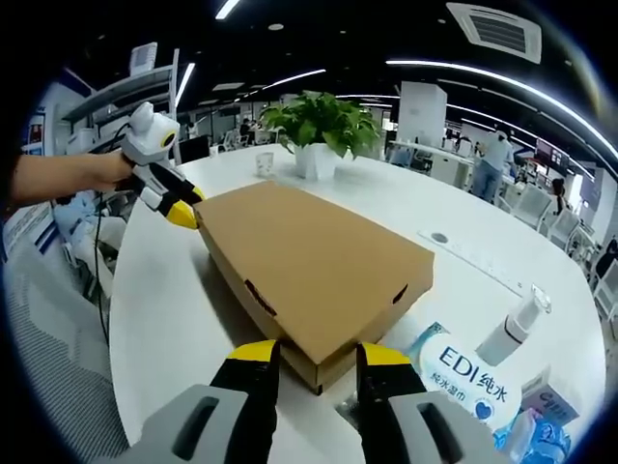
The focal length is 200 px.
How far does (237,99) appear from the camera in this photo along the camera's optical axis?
4.742 m

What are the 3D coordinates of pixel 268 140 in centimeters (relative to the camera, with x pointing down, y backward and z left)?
(-310.6, -519.0, 144.1)

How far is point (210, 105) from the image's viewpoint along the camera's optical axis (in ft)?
14.767

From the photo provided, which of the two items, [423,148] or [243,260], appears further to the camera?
[423,148]

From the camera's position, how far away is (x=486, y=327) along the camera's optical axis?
19.5 centimetres

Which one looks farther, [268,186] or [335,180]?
[335,180]

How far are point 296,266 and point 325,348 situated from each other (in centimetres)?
6.7

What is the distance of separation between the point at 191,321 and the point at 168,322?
37 millimetres

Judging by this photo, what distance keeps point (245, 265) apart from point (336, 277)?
0.225 ft

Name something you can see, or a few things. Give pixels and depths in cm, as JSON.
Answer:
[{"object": "potted plant", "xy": [319, 130], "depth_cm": 52.6}, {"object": "wipes pack", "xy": [468, 379], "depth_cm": 9.4}]

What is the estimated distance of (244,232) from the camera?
186mm

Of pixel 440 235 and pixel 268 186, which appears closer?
pixel 268 186

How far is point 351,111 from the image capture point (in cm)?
52.0

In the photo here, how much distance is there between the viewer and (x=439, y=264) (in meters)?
0.308

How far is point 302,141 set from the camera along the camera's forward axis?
0.486 meters

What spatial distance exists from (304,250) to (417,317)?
168mm

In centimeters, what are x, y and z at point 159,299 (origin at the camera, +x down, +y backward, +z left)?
(7.4, -22.2, 23.0)

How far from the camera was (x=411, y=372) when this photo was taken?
71 millimetres
